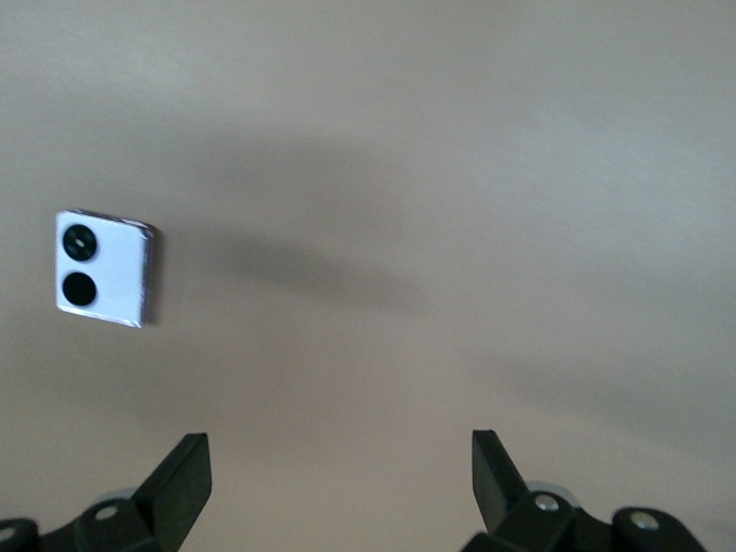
What's the depth to the surface at (x=35, y=353)? Roughly is fine.

41 cm

Calculate the distance from the surface at (x=608, y=315) to the surface at (x=340, y=181). Roughly is fine.

23 cm

i need the depth for the surface at (x=340, y=181)
Roughly is fine.

34 cm

The surface at (x=208, y=107) is how far from the surface at (x=35, y=353)? Roughly is fine.

28 cm

How far from the camera would you say the surface at (x=487, y=380) is? Roughly is fine.

37 cm

What's the distance to the surface at (x=608, y=315) from the camera position? Roughly is fine.

34 cm

